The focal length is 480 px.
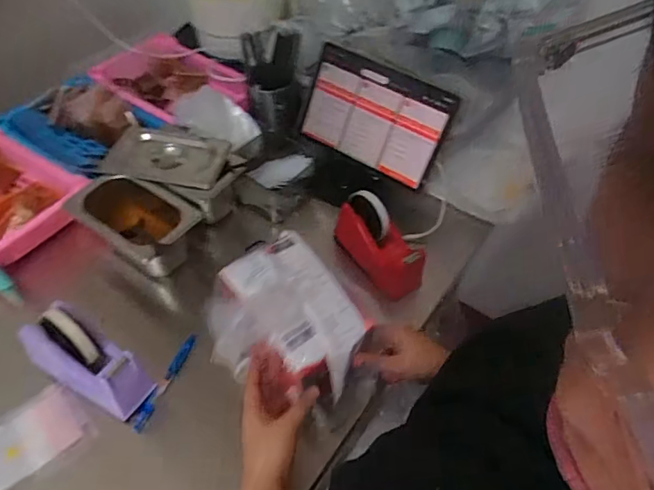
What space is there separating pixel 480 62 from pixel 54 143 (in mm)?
771

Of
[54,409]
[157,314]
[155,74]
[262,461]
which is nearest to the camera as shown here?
[262,461]

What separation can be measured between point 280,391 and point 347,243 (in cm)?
26.6

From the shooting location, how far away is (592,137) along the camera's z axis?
0.920 m

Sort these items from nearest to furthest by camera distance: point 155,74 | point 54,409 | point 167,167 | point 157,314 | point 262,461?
point 262,461, point 54,409, point 167,167, point 157,314, point 155,74

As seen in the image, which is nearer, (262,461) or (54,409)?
(262,461)

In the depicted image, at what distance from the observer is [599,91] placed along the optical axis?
0.865 m

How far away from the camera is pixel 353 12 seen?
0.885 metres

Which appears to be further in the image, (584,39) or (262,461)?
(584,39)

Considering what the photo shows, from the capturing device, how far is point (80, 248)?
733 millimetres

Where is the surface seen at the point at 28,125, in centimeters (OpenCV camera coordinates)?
(-54.0, -21.7, 86.1)

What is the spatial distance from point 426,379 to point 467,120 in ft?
1.350

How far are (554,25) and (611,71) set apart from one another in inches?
6.52

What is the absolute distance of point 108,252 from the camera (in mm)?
752

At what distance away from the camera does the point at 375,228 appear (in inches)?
27.87

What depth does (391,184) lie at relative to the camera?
2.739 feet

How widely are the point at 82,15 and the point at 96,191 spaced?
0.389m

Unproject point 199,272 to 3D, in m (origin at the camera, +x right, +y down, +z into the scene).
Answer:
(-0.209, 0.045, 0.781)

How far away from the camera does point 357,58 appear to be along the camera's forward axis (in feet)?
2.541

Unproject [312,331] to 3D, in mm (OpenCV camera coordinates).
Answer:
(-17, 98, 536)

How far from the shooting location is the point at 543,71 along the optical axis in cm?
82.5

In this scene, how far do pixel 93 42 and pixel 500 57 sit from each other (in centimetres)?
76.1

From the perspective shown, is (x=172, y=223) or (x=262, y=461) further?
(x=172, y=223)
